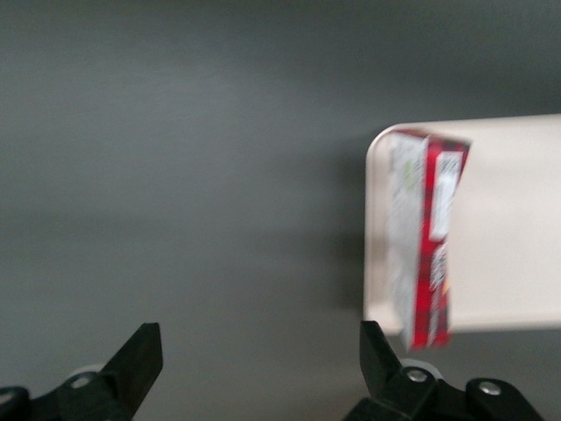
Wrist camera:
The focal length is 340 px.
1. Is the box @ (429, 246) sitting left or right of the fingertips?
right
2. From the jaws, how far left or right is the tray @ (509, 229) (centimeters)?
right by 29.3 centimeters
3. After a 60 centimeters push forward along its pointing axis, is the end effector still shy of the tray? (Y/N)
N
4. how much further does the gripper need to advance to be level with the box
Give it in centimeters.
approx. 14.5 centimeters
